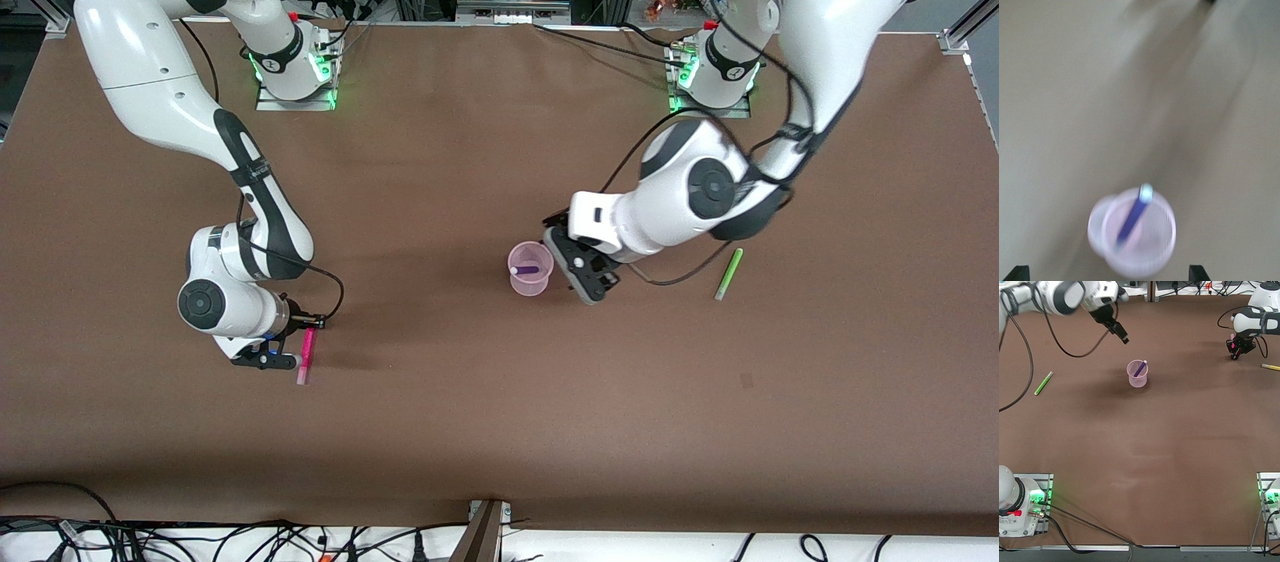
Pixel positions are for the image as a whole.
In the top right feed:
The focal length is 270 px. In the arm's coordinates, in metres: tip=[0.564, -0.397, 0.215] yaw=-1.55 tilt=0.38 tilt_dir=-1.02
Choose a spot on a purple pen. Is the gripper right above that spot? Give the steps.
Purple pen: at (1132, 218)
Going straight down, the gripper lands at: (1068, 230)
Offset right in the image ≈ 0.066 m
Offset up in the image ≈ 0.020 m
Image right, in the arm's axes = (cos(yaw), sin(yaw)) = (cos(-1.55), sin(-1.55)) = (0.021, -1.000)
Image up, in the arm's axes = (-sin(yaw), cos(yaw)) = (1.000, 0.021)
Move = offset right * image right + offset up * image up = 0.066 * (0.021, -1.000) + 0.020 * (1.000, 0.021) = (0.021, -0.066) m
Goal = tip + move = (0.564, -0.397) + (0.021, -0.066) = (0.585, -0.463) m
Distance to move = sqrt(0.021^2 + (-0.066)^2) = 0.069 m
Lined up (within 0.02 m)? 0.069 >= 0.02, so no
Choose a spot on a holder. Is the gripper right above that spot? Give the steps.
Holder: at (1155, 243)
Going straight down, the gripper lands at: (1068, 230)
Offset right in the image ≈ 0.124 m
Offset up in the image ≈ -0.024 m
Image right, in the arm's axes = (cos(yaw), sin(yaw)) = (cos(-1.55), sin(-1.55)) = (0.021, -1.000)
Image up, in the arm's axes = (-sin(yaw), cos(yaw)) = (1.000, 0.021)
Move = offset right * image right + offset up * image up = 0.124 * (0.021, -1.000) + (-0.024) * (1.000, 0.021) = (-0.021, -0.125) m
Goal = tip + move = (0.564, -0.397) + (-0.021, -0.125) = (0.543, -0.522) m
Distance to move = sqrt((-0.021)^2 + (-0.125)^2) = 0.127 m
Lined up (within 0.02 m)? 0.127 >= 0.02, so no
